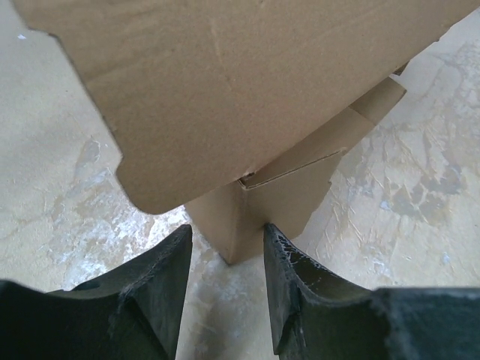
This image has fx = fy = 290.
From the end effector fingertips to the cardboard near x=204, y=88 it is 8.7 cm.
